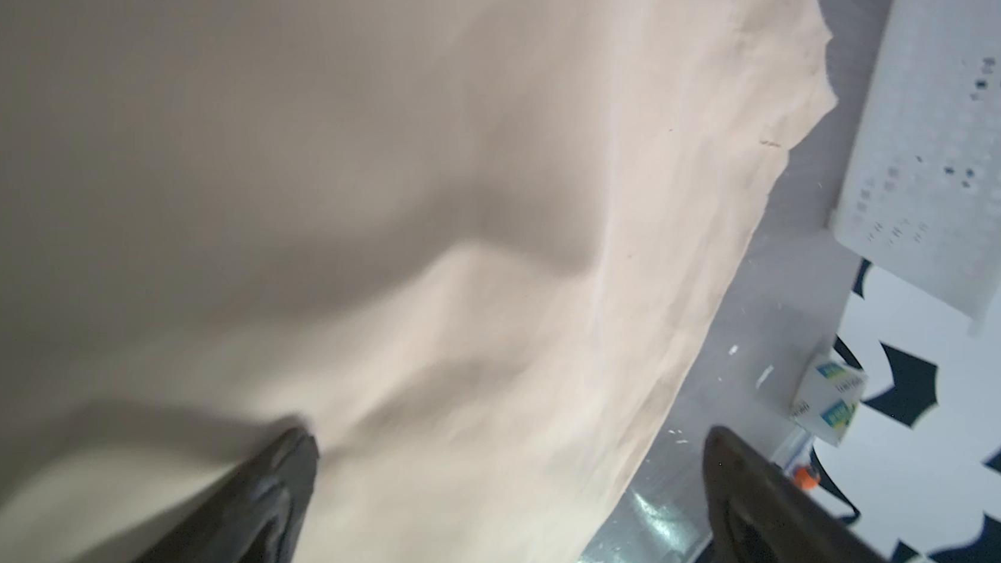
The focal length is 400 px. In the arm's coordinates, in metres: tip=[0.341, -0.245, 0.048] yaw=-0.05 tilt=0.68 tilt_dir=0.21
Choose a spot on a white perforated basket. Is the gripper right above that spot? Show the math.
White perforated basket: pixel (955, 160)
Where the gripper would land: (427, 379)
Gap right in the image: about 0.351 m
Gap up in the image: about 0.037 m
Image right, in the arm's axes = (cos(yaw), sin(yaw)) = (cos(-0.05), sin(-0.05)) = (0.999, -0.050)
Image up, in the arm's axes = (-sin(yaw), cos(yaw)) = (0.050, 0.999)
Move = gap right * image right + gap up * image up = 0.351 * (0.999, -0.050) + 0.037 * (0.050, 0.999) = (0.352, 0.019) m
Target = tip + move = (0.341, -0.245) + (0.352, 0.019) = (0.693, -0.226) m
Distance to move = sqrt(0.352^2 + 0.019^2) = 0.353 m
Lined up (within 0.02 m)? 0.353 >= 0.02, so no
